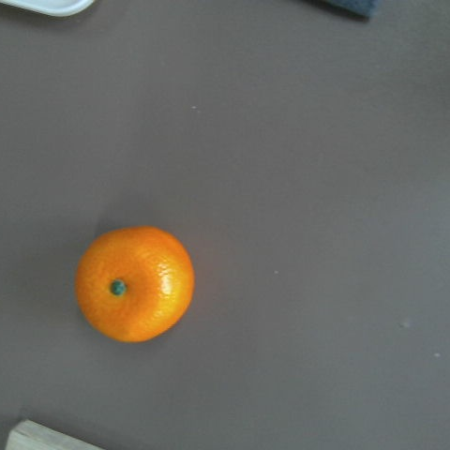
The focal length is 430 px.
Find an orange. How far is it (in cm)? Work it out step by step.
Pixel: (135, 284)
Endpoints: (75, 284), (194, 284)
Span in the image = 194 − 75 = 119 px
True span ≈ 7.2 cm
Depth = focal length × true span ÷ span in the image = 430 × 7.2 ÷ 119 = 26.0 cm
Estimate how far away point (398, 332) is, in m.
0.286
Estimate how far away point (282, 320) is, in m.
0.296
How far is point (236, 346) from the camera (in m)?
0.299
